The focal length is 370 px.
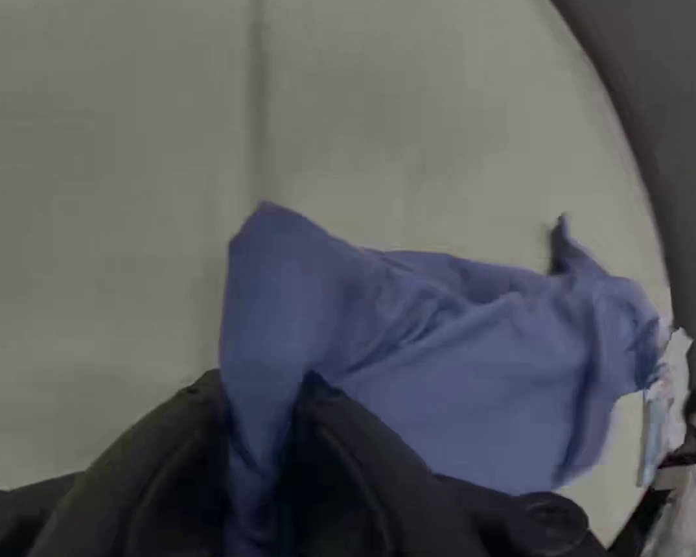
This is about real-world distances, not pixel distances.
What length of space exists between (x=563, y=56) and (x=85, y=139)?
85.6 cm

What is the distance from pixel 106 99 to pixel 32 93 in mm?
36

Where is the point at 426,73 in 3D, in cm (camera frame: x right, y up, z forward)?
(7.0, 15.7, 26.0)

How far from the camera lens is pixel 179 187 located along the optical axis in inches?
5.36

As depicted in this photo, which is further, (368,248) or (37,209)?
(368,248)

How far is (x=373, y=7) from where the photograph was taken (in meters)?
0.25

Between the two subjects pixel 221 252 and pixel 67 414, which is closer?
pixel 67 414

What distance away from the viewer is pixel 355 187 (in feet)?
0.62

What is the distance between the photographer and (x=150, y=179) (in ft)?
0.42

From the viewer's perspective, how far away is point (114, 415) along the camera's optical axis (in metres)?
0.11

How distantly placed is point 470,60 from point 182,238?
0.33 meters

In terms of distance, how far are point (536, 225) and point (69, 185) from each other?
331 mm

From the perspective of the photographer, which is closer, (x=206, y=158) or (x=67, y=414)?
(x=67, y=414)

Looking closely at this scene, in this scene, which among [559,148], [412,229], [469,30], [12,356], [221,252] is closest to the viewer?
[12,356]

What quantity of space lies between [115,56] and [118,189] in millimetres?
73

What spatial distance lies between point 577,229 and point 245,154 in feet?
1.20

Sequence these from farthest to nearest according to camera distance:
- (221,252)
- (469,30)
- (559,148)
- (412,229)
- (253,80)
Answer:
(559,148)
(469,30)
(412,229)
(253,80)
(221,252)

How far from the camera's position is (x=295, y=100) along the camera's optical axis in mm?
180

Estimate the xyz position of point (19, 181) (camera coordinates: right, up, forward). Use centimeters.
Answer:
(-12.3, 3.3, 9.7)

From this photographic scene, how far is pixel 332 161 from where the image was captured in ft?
0.60

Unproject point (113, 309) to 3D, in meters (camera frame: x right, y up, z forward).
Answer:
(-0.083, -0.014, 0.114)

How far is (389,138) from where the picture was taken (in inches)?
8.43

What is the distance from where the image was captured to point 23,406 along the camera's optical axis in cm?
8.9
